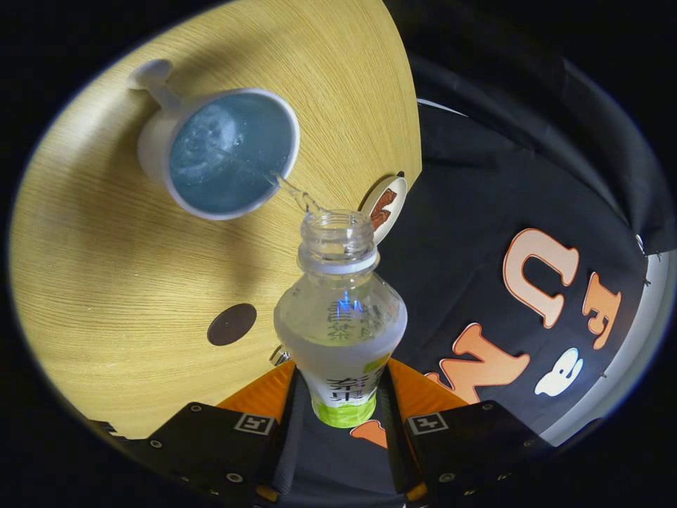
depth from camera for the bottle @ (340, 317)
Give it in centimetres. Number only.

8.7

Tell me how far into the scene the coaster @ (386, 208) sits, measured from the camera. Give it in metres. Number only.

0.514

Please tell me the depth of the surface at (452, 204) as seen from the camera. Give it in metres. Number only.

0.702

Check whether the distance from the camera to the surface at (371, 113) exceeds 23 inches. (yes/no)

No

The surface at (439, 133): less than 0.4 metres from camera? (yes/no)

No

